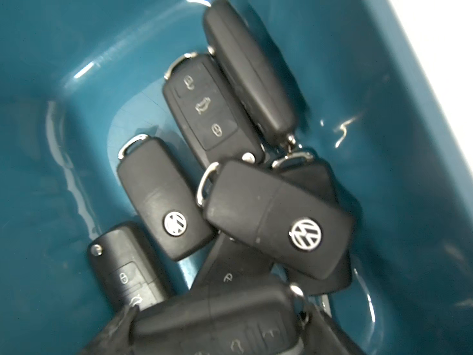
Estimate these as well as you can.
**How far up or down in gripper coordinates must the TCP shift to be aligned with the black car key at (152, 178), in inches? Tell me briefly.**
Shift 1.7 inches up.

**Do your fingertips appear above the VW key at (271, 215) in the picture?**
No.

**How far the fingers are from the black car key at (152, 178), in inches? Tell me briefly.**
Something like 2.8 inches.

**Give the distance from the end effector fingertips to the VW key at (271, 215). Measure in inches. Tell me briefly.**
That's about 1.9 inches.

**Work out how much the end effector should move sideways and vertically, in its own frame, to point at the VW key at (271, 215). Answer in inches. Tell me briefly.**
Move the gripper 0.8 inches right and 1.5 inches up.

